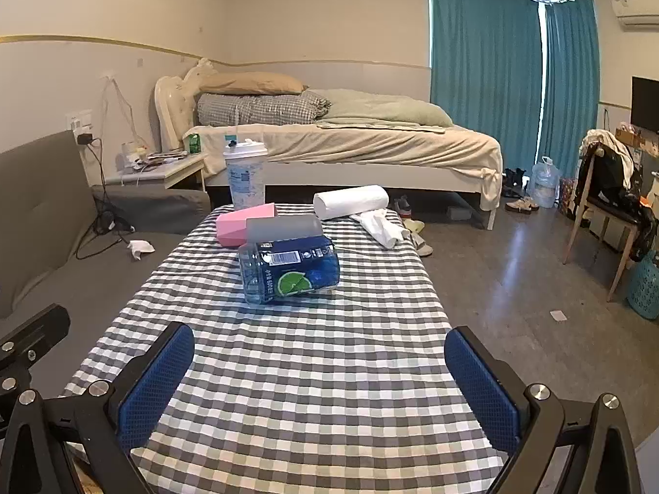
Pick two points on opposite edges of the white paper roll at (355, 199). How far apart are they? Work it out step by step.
Real size ≈ 14.8 cm
Edges: (314, 207), (387, 194)
Size in the image = √((387 − 314)² + (207 − 194)²) = 74 px
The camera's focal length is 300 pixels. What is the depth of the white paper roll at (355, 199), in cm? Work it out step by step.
Depth = focal length × real size / size in the image = 300 × 14.8 / 74 = 60.0 cm
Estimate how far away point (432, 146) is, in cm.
157.6
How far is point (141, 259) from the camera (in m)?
0.810
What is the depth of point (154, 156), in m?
1.383
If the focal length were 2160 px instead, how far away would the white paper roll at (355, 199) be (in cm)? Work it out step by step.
Depth = focal length × real size / size in the image = 2160 × 14.8 / 74 = 432.0 cm
